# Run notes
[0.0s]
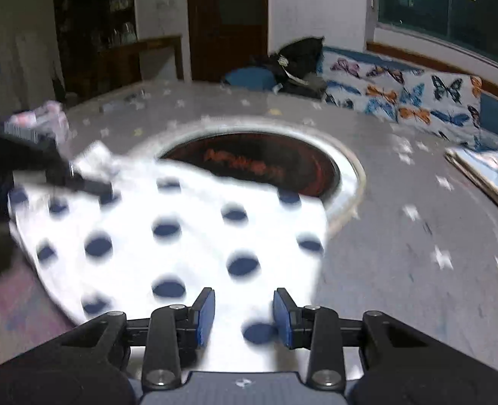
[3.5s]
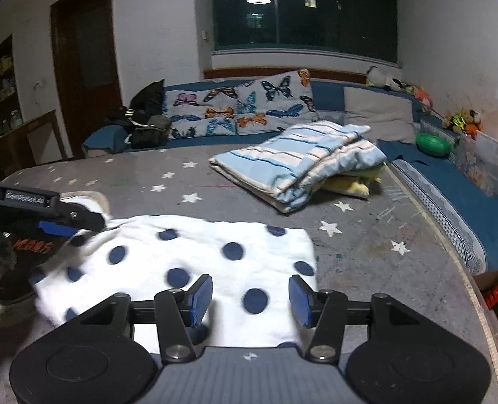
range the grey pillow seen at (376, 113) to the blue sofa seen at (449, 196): 1.0 meters
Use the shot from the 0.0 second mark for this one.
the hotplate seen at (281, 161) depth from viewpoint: 0.4 meters
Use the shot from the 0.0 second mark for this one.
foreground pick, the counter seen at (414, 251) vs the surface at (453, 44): The counter seen at (414, 251)
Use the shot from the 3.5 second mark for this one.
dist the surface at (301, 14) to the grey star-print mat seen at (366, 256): 3.0 meters
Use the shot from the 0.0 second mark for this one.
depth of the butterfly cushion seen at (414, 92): 1.6 meters
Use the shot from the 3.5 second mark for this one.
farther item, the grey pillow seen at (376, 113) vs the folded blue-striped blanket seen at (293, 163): The grey pillow
